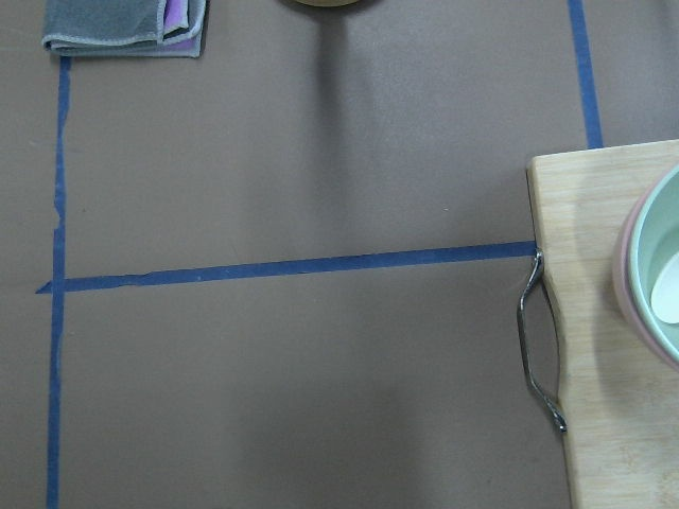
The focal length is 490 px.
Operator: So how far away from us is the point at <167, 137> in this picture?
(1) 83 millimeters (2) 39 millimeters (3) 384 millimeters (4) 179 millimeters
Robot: 3
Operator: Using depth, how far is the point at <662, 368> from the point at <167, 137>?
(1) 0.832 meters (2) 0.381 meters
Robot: 2
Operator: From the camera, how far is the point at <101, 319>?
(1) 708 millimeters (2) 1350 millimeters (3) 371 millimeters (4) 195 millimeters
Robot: 3
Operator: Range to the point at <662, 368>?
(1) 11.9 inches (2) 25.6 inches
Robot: 1
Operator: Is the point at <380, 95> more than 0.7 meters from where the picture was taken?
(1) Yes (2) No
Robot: 2
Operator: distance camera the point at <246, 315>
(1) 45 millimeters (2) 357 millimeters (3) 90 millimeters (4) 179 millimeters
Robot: 2
